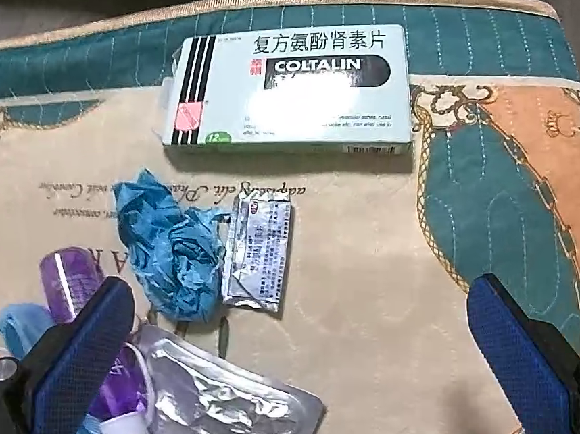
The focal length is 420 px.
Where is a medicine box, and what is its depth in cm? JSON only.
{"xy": [288, 94], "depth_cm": 20.9}
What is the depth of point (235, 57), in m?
0.22
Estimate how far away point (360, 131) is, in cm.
19.8
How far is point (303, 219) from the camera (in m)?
0.21
